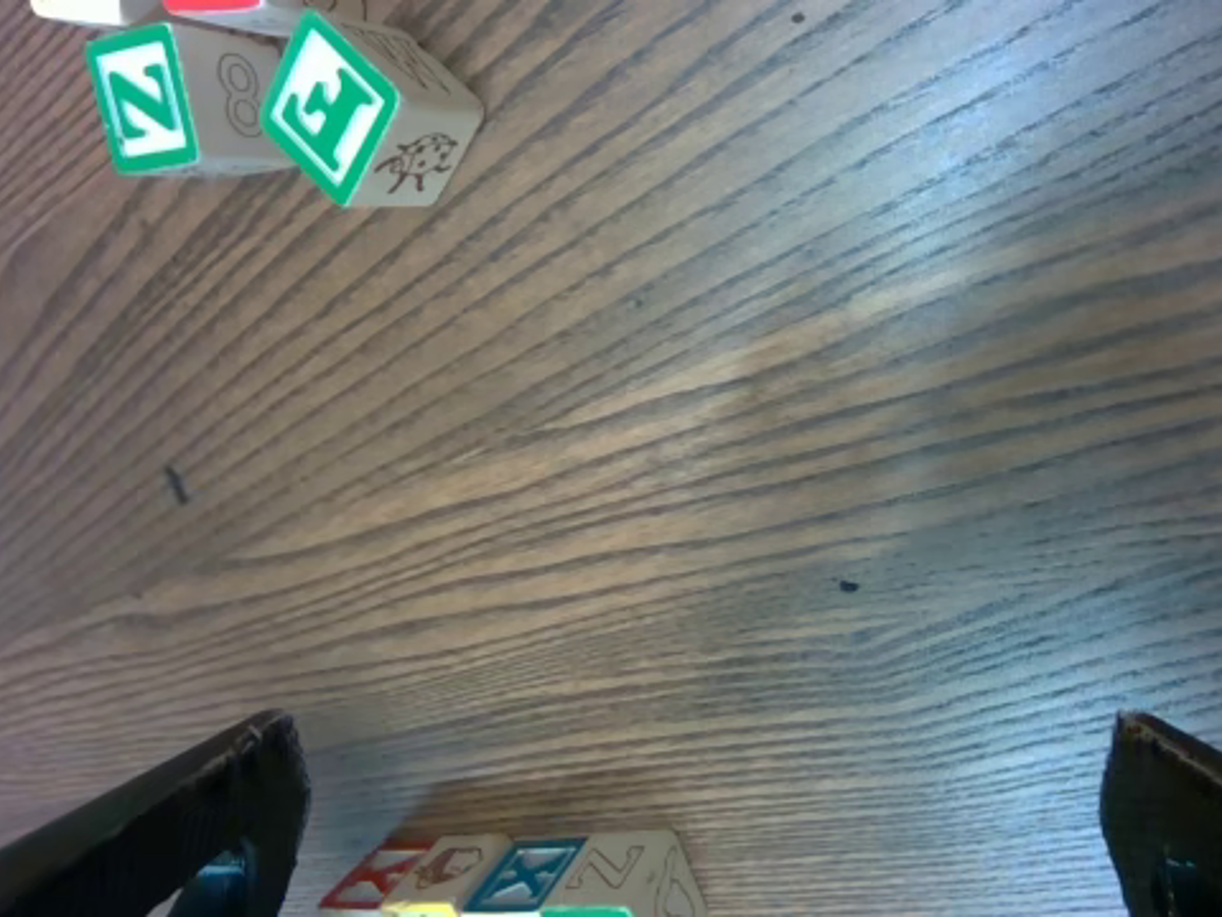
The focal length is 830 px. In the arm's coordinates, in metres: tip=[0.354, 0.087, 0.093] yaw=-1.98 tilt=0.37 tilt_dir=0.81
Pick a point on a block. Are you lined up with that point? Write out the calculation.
Block: pixel (370, 115)
Where the gripper would land: (856, 484)
Error right in the picture ≈ -0.100 m
Error up in the picture ≈ 0.078 m
Picture right, in the arm's axes = (cos(yaw), sin(yaw)) = (cos(-1.98), sin(-1.98)) = (-0.398, -0.917)
Picture up, in the arm's axes = (-sin(yaw), cos(yaw)) = (0.917, -0.398)
Move = error right * picture right + error up * picture up = -0.100 * (-0.398, -0.917) + 0.078 * (0.917, -0.398) = (0.111, 0.061) m
Goal = tip + move = (0.354, 0.087) + (0.111, 0.061) = (0.465, 0.148) m
Length of the move = sqrt(0.111^2 + 0.061^2) = 0.127 m
Lined up (within 0.02 m)? 0.127 >= 0.02, so no
